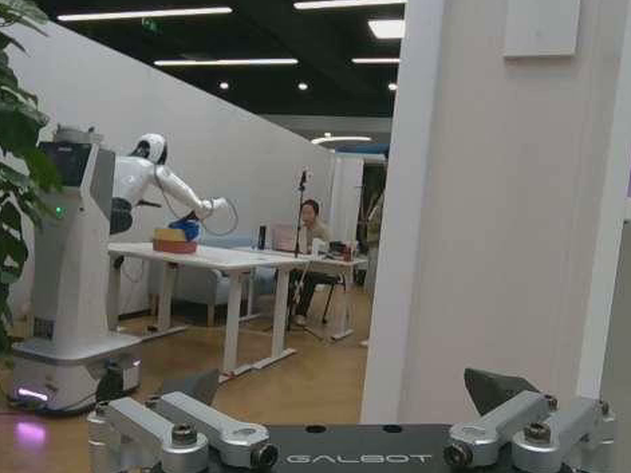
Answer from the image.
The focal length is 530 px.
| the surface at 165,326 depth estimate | 13.1 ft |
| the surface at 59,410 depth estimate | 7.7 ft |
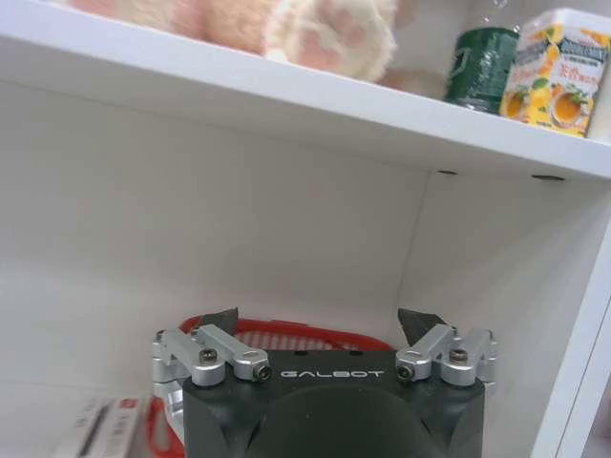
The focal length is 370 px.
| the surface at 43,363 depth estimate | 1.4 ft |
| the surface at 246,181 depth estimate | 1.3 ft |
